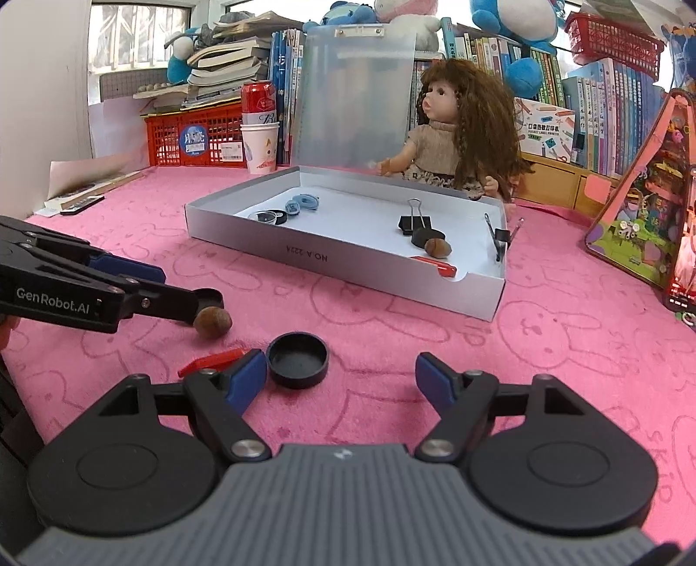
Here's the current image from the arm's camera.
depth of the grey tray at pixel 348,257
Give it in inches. 9.4 inches
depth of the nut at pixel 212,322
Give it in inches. 7.1 inches
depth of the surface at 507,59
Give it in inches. 17.7 inches
